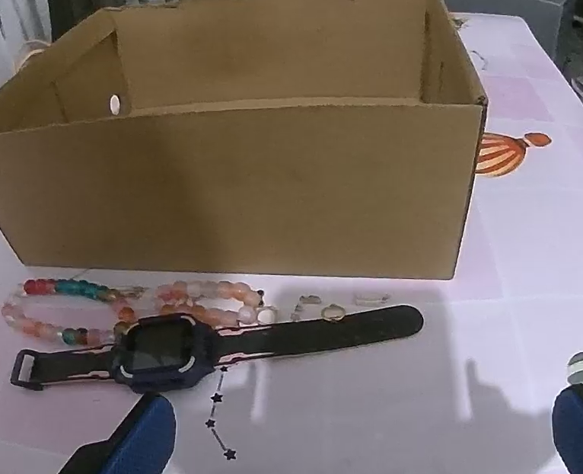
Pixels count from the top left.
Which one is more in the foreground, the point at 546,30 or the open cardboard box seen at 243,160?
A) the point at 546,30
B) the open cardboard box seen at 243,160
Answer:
B) the open cardboard box seen at 243,160
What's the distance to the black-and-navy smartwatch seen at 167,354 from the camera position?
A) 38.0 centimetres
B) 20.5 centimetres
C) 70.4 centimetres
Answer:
B) 20.5 centimetres
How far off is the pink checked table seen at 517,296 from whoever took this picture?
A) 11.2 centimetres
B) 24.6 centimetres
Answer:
B) 24.6 centimetres
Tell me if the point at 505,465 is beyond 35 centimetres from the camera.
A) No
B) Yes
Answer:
A) No
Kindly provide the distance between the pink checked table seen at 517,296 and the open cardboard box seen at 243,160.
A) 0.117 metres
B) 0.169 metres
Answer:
B) 0.169 metres
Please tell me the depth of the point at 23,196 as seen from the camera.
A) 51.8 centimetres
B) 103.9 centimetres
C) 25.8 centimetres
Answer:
C) 25.8 centimetres
